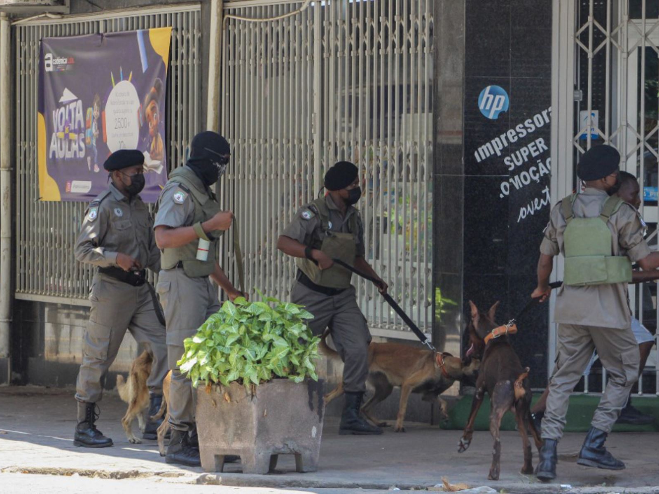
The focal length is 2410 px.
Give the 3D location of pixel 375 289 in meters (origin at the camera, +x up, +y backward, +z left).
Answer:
(-0.34, -19.33, -0.37)

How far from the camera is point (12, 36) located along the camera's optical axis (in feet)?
80.6

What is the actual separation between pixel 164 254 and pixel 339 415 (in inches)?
203

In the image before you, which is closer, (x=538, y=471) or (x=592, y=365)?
(x=538, y=471)

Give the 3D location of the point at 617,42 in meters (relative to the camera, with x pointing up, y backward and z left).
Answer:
(1.54, -18.11, -2.16)

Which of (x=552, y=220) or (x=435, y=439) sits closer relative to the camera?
(x=552, y=220)

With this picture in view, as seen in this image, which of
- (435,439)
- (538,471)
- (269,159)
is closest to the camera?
(538,471)

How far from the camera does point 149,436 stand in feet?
56.7

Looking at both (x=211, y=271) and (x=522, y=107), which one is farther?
(x=522, y=107)

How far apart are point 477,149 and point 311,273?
153cm

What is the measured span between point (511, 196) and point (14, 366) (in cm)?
813

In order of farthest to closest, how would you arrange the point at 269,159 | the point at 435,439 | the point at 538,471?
1. the point at 269,159
2. the point at 435,439
3. the point at 538,471

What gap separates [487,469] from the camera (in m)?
14.7

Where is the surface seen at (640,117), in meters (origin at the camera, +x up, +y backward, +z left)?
(0.99, -18.36, -2.37)

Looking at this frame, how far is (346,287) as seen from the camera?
17843 millimetres

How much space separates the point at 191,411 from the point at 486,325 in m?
1.93

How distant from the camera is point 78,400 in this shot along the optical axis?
1677 cm

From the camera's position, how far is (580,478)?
14.1 metres

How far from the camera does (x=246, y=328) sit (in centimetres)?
1400

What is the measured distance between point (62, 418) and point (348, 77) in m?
3.67

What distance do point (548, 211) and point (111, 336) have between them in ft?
11.6

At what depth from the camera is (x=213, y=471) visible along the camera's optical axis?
46.9ft

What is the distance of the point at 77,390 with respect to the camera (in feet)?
54.7
